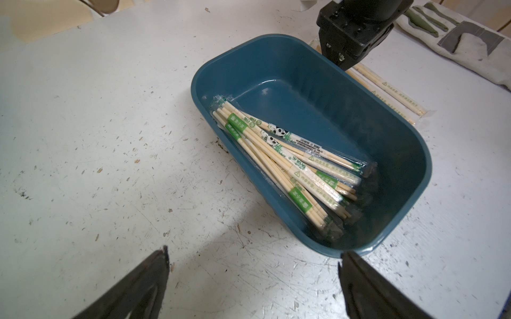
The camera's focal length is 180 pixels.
Question: What move in the gripper's own frame would carry the fingertips to the dark teal storage box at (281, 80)?
[A] 44 mm left, 61 mm up, 260 mm forward [B] 44 mm right, 61 mm up, 260 mm forward [C] 44 mm right, 61 mm down, 260 mm forward [D] 44 mm left, 61 mm down, 260 mm forward
Answer: B

